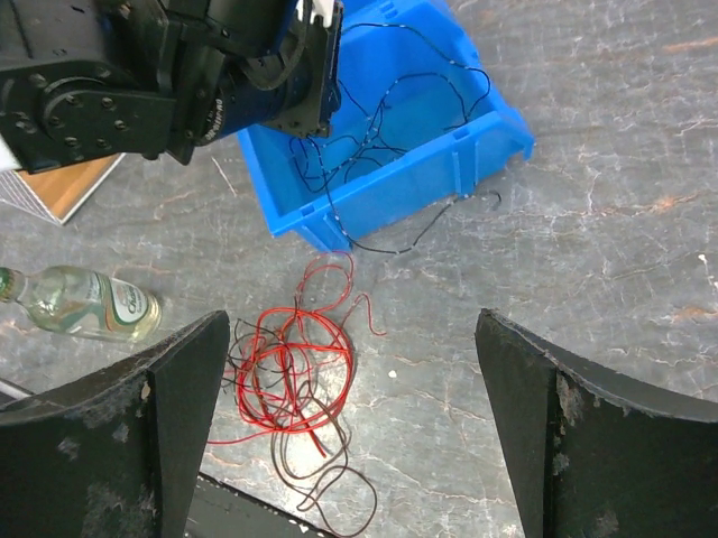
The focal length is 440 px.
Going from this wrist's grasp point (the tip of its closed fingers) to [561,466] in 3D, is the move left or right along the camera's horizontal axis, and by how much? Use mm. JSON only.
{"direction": "right", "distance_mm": 45}

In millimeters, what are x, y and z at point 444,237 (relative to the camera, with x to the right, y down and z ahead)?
(87, -32, 435)

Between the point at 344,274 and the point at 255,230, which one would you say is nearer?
the point at 344,274

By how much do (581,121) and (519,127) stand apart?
0.11 metres

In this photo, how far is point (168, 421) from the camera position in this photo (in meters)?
0.10

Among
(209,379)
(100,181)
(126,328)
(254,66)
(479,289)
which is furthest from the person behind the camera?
(100,181)

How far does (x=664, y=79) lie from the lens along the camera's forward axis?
0.42m

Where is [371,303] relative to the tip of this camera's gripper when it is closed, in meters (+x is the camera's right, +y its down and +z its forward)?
(0.017, 0.015, 0.287)

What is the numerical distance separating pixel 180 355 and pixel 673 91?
50.4cm

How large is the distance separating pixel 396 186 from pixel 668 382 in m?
0.28

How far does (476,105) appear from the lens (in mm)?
434

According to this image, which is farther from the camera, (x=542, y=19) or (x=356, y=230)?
(x=542, y=19)

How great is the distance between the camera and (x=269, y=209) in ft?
1.20

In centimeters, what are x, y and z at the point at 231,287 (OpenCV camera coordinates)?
(-13.8, 2.0, 48.1)

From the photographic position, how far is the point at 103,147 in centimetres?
21.5

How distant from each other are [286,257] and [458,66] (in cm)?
26.3

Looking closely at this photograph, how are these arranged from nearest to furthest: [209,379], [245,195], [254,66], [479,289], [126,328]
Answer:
[209,379] < [254,66] < [479,289] < [126,328] < [245,195]

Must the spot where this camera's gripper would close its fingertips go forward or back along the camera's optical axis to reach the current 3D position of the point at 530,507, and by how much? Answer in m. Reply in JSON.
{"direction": "back", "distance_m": 0.043}

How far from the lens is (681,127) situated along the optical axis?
1.332 ft

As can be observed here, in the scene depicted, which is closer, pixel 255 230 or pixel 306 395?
pixel 306 395

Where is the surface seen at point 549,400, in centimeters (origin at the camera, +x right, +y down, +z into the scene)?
(4.2, 2.9, 9.5)

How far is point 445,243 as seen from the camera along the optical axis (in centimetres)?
43.3

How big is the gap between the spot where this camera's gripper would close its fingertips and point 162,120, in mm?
153

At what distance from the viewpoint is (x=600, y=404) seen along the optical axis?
7.6 cm

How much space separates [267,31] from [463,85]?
27.8 centimetres

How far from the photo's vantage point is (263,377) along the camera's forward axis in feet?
1.46

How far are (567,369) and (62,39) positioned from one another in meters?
0.23
